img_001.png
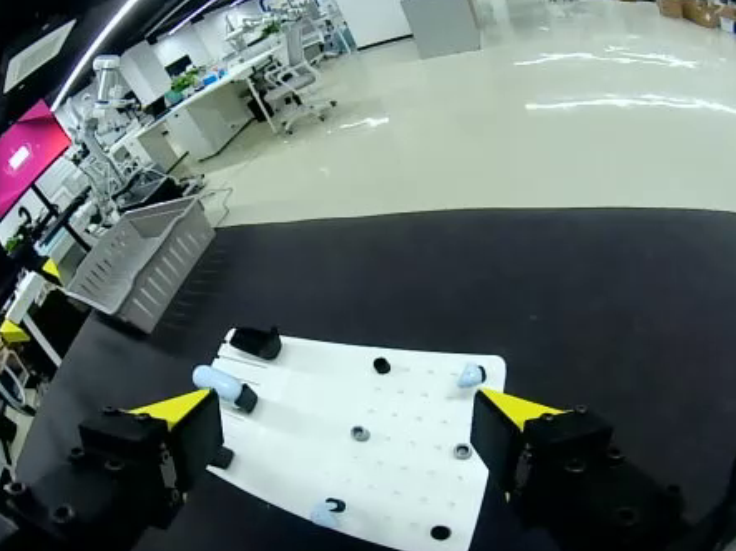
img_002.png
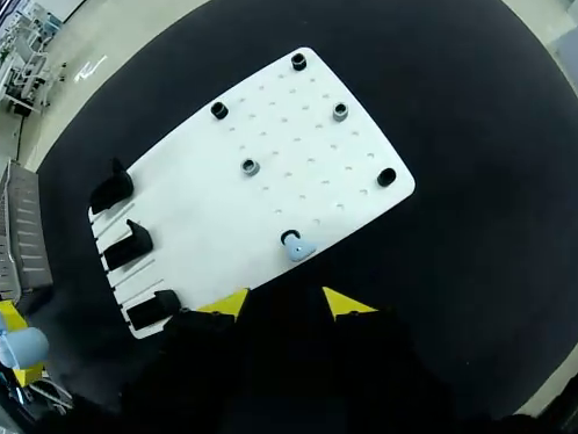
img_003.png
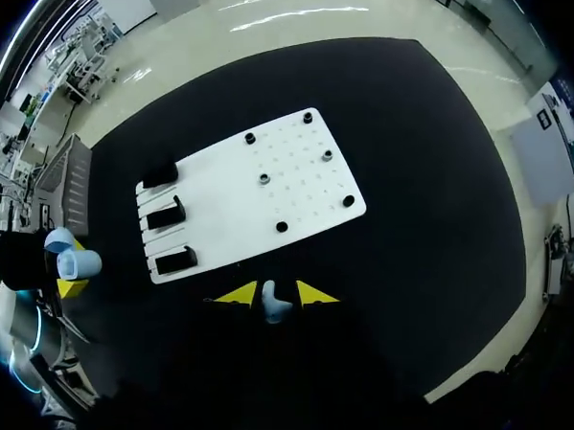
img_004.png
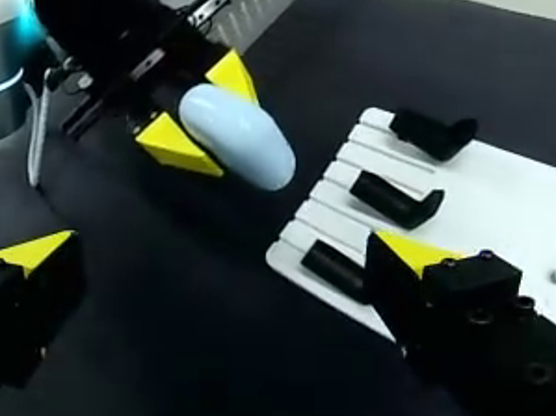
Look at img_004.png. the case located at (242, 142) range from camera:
15 centimetres.
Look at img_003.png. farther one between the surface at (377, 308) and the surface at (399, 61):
The surface at (399, 61).
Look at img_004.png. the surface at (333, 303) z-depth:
26 centimetres.
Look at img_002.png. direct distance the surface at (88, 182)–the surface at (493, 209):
43 centimetres.
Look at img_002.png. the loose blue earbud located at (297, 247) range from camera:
16 centimetres.
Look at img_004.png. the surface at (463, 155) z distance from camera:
28 centimetres.
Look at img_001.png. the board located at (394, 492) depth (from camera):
22 centimetres.
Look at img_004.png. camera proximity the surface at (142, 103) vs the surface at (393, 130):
The surface at (142, 103).
